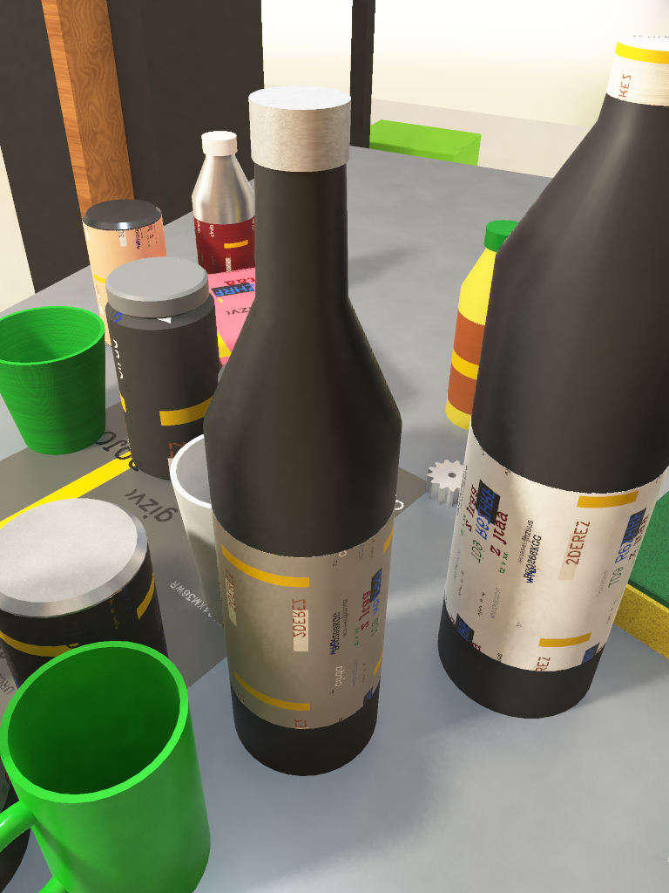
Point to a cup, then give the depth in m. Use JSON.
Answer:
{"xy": [57, 387], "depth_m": 0.532}

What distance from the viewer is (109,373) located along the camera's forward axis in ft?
2.196

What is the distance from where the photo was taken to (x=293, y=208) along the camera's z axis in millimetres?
229

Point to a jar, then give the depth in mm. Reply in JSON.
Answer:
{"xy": [162, 355], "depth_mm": 485}

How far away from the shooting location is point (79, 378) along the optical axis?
53.8 cm

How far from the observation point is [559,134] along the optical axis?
4.241 metres

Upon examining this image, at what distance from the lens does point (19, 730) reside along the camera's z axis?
11.36 inches

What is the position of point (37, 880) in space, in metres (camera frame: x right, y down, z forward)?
(-0.130, 0.189, 0.333)

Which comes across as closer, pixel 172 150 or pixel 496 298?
pixel 496 298

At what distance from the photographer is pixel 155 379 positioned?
1.625 feet

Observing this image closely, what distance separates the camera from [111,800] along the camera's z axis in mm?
258

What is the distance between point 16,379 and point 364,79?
2676mm

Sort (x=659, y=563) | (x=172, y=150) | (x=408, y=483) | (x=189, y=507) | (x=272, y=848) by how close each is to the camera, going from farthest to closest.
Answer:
(x=172, y=150) > (x=408, y=483) > (x=659, y=563) > (x=189, y=507) > (x=272, y=848)

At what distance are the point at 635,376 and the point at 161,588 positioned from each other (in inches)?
12.25

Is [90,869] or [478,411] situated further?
[478,411]

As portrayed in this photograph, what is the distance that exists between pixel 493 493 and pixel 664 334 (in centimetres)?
10.0

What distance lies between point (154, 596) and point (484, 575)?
0.157 meters

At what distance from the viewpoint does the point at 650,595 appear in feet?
1.386

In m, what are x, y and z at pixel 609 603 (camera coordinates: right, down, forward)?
(0.129, 0.074, 0.359)
